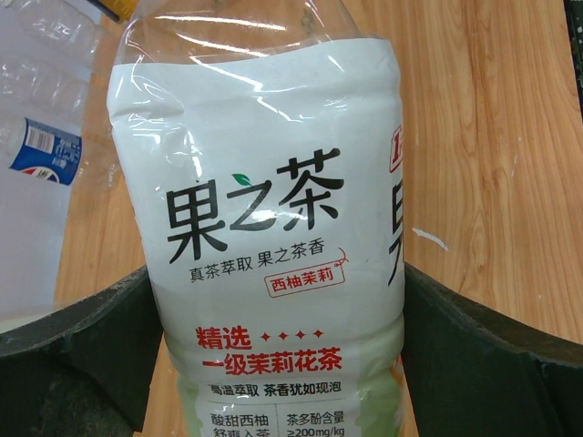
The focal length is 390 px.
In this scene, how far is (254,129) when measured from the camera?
0.095 metres

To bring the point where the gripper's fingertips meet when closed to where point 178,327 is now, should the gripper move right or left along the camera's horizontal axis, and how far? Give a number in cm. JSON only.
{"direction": "left", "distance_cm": 2.9}

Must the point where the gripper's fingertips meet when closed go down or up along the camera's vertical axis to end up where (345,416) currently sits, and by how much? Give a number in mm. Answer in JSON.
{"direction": "down", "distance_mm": 40}

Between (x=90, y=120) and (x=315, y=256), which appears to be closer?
(x=315, y=256)

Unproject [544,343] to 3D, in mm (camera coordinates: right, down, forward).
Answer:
(50, 25, 78)

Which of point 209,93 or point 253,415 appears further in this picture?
point 253,415

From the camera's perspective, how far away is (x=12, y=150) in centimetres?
47.9

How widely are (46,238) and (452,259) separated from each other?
2.093ft

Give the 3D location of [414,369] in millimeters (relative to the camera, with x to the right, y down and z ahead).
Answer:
(38, 47, 121)

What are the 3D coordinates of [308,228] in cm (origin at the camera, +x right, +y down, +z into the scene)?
(0.4, 0.2, 10.0)

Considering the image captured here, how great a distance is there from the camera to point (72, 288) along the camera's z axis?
60.1cm

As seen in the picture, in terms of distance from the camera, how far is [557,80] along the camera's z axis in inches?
11.66

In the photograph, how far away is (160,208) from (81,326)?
1.36 inches

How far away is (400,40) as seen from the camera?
378mm

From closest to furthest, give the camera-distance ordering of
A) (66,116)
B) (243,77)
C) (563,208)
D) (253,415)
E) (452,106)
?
(243,77)
(253,415)
(563,208)
(452,106)
(66,116)

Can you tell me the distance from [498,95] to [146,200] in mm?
310

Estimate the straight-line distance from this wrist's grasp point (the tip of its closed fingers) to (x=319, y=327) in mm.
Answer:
44

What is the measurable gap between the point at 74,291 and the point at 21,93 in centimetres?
29.2

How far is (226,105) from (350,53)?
0.103ft

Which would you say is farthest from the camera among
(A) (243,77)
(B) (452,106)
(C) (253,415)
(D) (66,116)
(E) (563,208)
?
(D) (66,116)

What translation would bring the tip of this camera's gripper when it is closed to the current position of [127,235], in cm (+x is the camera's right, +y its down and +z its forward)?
(-22.9, 0.5, 40.2)

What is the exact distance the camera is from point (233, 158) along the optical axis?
9.8cm

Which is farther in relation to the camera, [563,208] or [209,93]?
[563,208]

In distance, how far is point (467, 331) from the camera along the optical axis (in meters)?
0.089

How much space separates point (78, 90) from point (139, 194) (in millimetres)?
522

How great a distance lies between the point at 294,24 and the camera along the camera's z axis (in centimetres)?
9.5

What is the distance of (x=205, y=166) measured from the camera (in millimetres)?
99
